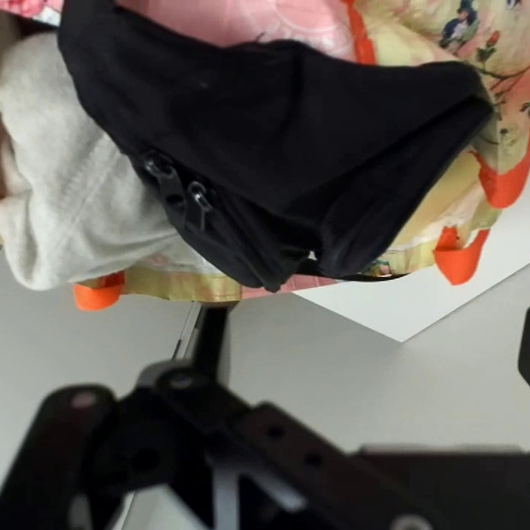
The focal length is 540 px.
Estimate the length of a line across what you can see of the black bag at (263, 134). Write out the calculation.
Real span ≈ 12.1 cm
Edge pixels: (237, 281), (281, 40)
Span in the image = √((281 - 237)² + (281 - 40)²) = 245 px
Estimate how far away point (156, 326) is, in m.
2.228
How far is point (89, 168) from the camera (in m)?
0.268
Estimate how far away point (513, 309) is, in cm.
78.4
